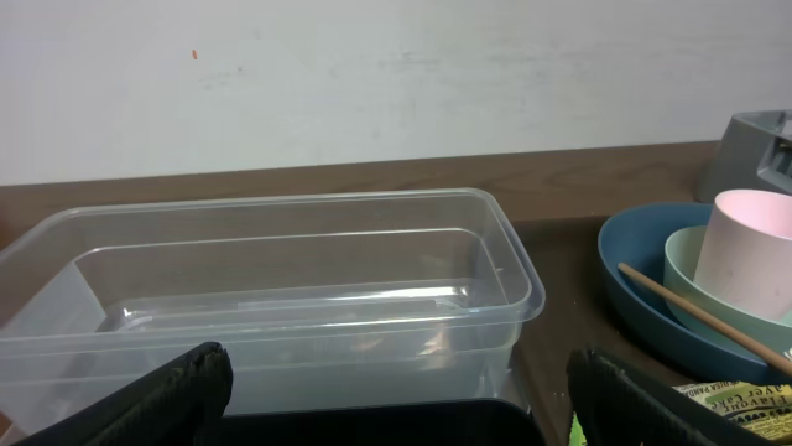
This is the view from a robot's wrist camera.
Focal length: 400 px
Relative to my fingertips, how far to the side is the tub at 274,291? Answer: 10.7 cm left
